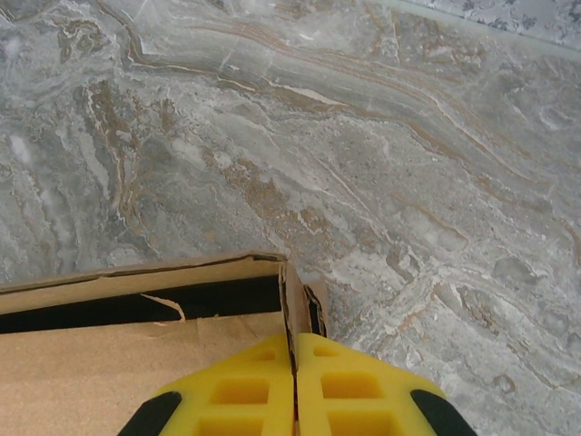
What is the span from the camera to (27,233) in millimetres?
297

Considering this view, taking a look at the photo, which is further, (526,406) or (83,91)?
(83,91)

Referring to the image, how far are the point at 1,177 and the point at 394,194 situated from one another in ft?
1.117

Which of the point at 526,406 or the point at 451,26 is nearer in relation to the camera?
the point at 526,406

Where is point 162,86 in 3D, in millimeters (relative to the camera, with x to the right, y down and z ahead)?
(-116, -119, 319)

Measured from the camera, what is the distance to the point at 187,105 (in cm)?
31.2

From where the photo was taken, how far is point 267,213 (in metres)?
0.284

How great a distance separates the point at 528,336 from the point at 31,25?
0.514 meters

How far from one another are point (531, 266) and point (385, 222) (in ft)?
0.361

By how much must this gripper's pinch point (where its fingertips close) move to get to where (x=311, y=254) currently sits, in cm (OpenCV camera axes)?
(1.4, -0.7, 18.0)

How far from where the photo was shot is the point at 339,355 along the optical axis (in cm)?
7.8

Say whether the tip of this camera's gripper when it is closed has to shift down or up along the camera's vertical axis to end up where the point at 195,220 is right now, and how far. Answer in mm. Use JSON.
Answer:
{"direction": "up", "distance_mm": 34}

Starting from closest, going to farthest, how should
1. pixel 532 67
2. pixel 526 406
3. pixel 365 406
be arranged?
pixel 365 406 → pixel 526 406 → pixel 532 67

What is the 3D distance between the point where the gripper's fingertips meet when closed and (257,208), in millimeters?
199

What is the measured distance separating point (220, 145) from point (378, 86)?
0.144 m

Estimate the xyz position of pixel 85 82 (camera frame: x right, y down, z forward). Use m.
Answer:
(-0.192, -0.127, 0.327)

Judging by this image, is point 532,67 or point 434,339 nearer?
point 434,339

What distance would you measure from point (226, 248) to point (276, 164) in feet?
0.260

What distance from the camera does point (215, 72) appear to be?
0.318 metres

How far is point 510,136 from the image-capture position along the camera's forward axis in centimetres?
28.2

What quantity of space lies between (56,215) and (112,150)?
0.236 ft

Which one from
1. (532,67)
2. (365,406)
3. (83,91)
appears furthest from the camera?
(83,91)

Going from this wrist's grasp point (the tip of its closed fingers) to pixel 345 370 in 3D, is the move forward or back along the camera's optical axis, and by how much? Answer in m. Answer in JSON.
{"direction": "back", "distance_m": 0.021}

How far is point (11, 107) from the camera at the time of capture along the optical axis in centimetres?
32.7

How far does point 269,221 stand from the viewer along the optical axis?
0.282 meters

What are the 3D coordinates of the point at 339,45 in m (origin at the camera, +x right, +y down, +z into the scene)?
(0.042, -0.153, 0.314)

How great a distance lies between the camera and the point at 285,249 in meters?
0.276
